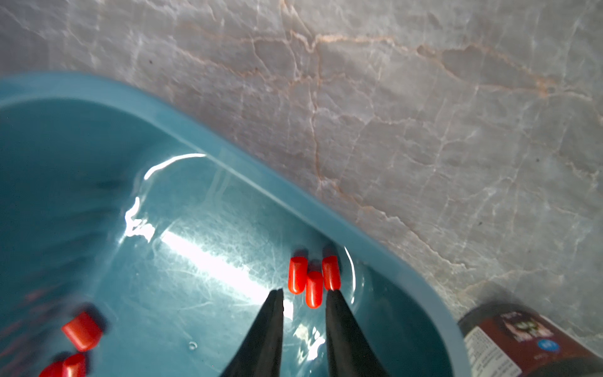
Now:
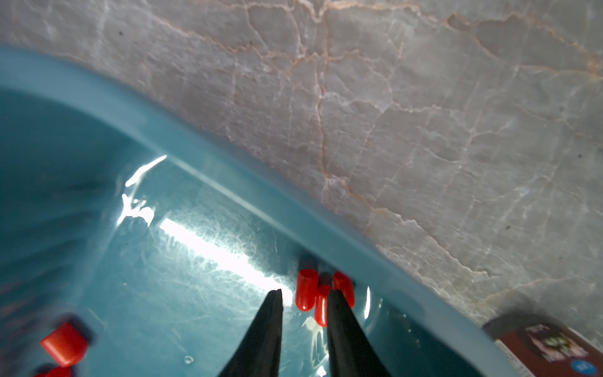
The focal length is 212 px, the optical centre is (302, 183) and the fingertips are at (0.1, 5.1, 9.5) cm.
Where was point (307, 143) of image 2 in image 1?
[303, 150]
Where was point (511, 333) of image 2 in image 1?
[489, 320]
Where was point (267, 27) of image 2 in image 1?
[269, 56]
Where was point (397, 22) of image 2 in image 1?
[375, 51]
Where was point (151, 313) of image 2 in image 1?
[159, 301]
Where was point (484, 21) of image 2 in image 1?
[447, 50]
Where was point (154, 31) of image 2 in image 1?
[177, 60]
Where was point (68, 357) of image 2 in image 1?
[85, 342]
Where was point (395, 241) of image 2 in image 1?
[381, 236]
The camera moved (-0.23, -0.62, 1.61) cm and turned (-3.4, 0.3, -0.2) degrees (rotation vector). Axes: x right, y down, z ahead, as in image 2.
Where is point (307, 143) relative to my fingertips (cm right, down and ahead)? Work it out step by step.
Match in image 1: (303, 150)
Lens distortion: small
Without the rotation = (303, 150) rotated by (3.4, -0.3, 0.2) degrees = (302, 137)
Shift in y = 137 - 143 = -6 px, too small to triangulate
Depth ~ 9.6 cm
Right of the camera = (x - centre x) * depth / focal length = (307 - 302) * 9.6 / 212 = 0.2 cm
Down from the camera = (y - centre y) * depth / focal length = (143 - 183) * 9.6 / 212 = -1.8 cm
Offset = (right, down, depth) - fingertips = (0.2, -1.8, 9.6) - (0.1, 5.1, 9.5) = (0.1, -6.9, 0.1) cm
Would closing now pinch that exact spot? no
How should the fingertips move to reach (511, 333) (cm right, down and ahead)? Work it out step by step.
Match in image 1: (489, 320)
Lens distortion: small
Without the rotation = (489, 320) rotated by (3.4, -0.3, 0.2) degrees = (480, 303)
Shift in x = 480 - 511 = -31 px
Pixels from centre = 480 - 302 = 178 px
Depth = (focal length * move right - pixels from centre * move ahead) / shift = (212 * (-0.23) - 178 * 1.61) / (-31) = (-48.76 - 286.58) / (-31) = -335.34 / (-31) = 10.8 cm
Right of the camera ~ 10.7 cm
Down from the camera ~ 7.2 cm
Offset = (right, down, depth) - fingertips = (10.7, 7.2, 10.8) - (0.1, 5.1, 9.5) = (10.6, 2.1, 1.3) cm
Would closing now pinch that exact spot? no
